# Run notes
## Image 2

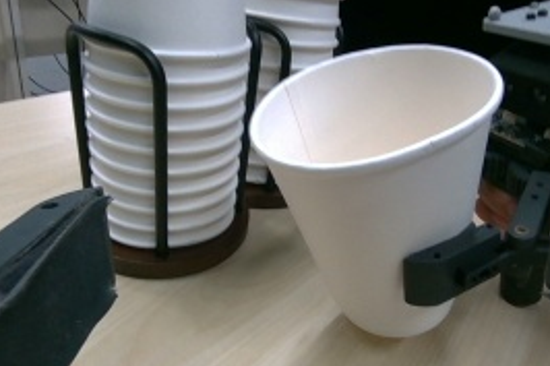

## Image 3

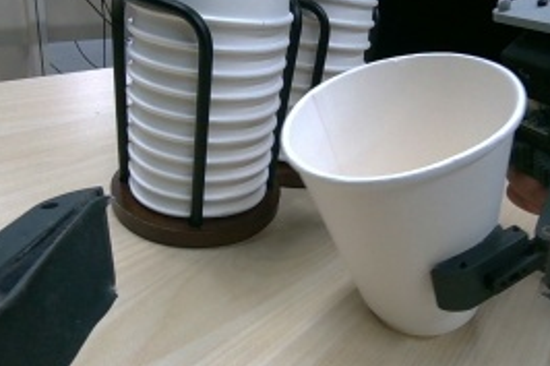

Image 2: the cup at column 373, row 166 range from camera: 14 cm.
